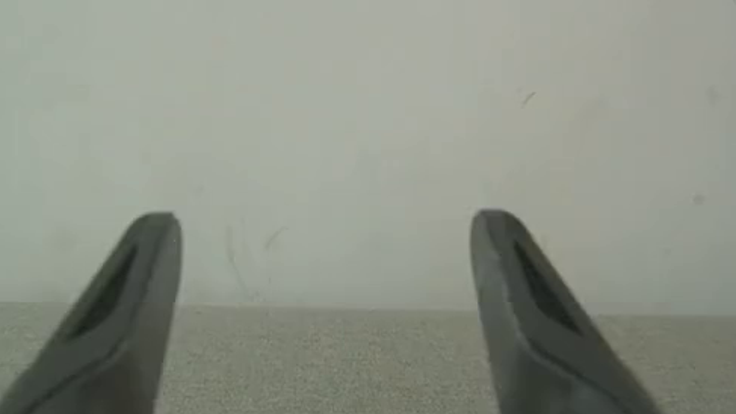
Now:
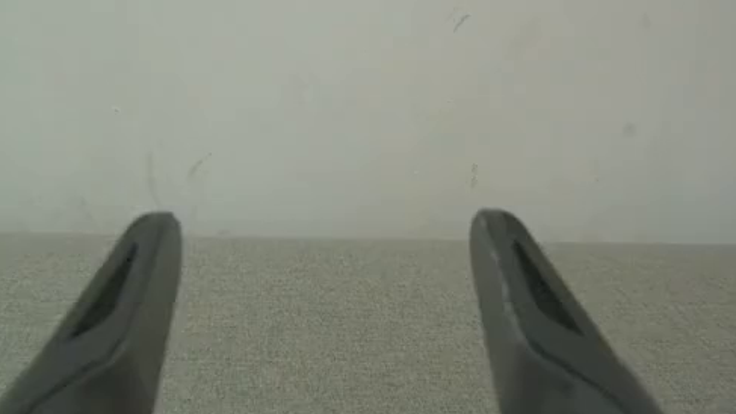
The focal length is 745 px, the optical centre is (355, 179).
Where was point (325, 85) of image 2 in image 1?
[397, 161]
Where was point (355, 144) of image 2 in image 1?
[426, 217]
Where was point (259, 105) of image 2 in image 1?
[334, 180]
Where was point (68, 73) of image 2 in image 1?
[157, 152]
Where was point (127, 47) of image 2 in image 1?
[212, 128]
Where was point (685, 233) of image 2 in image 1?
out of view
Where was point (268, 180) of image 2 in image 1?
[342, 252]
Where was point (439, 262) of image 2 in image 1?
hidden
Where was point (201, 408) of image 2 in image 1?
out of view
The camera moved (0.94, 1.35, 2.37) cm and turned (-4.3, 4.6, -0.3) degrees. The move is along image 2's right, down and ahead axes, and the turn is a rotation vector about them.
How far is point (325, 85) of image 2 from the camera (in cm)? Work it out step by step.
In image 1: (397, 161)
Lens distortion: small
With the camera's turn undone = (397, 161) rotated by (4.3, -4.6, 0.3) degrees = (337, 105)
Disparity in y = 105 - 85 = 20 px
Pixels from centre = 105 - 179 = -74 px
Depth = (focal length * move down - pixels from centre * move ahead) / disparity = (745 * 1.35 - (-74) * 2.37) / 20 = (1005.75 - (-175.38)) / 20 = 1181.13 / 20 = 59.1 cm
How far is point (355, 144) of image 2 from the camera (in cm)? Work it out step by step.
In image 1: (426, 217)
Lens distortion: small
With the camera's turn undone = (426, 217) rotated by (4.3, -4.6, 0.3) degrees = (366, 161)
Disparity in y = 161 - 144 = 17 px
Pixels from centre = 161 - 179 = -18 px
Depth = (focal length * move down - pixels from centre * move ahead) / disparity = (745 * 1.35 - (-18) * 2.37) / 17 = (1005.75 - (-42.66)) / 17 = 1048.41 / 17 = 61.7 cm
